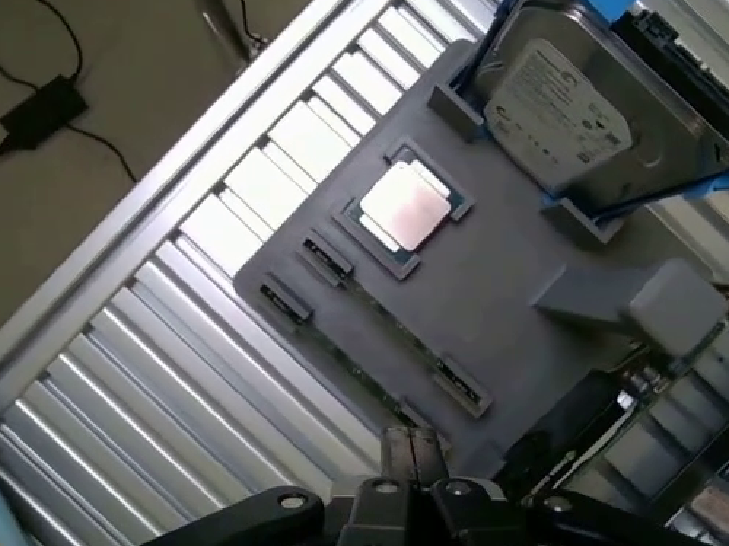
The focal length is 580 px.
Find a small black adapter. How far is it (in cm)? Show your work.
Pixel: (57, 104)
Edges: (1, 145), (76, 89)
Size in pixels = √((76 - 1)² + (145 - 89)²) = 94 px
Actual size ≈ 19.8 cm
Distance = focal length · actual size / size in pixels = 580 · 19.8 / 94 = 122.2 cm
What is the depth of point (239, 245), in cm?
35.2
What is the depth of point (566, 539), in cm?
9.7
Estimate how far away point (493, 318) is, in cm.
34.5
